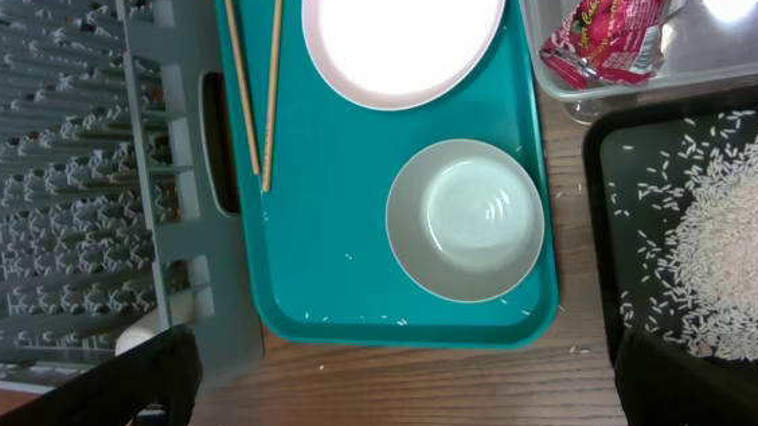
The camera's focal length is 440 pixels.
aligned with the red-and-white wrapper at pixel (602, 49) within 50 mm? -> No.
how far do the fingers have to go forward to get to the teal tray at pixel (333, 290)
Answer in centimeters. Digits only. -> 27.2
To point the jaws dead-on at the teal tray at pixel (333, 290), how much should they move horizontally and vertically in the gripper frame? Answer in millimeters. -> 72 to the left / 193 down
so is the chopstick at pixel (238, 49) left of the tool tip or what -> Yes.
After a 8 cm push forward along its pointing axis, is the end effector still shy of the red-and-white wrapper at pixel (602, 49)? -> Yes.
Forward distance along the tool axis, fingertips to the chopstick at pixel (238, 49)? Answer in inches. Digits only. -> 15.3
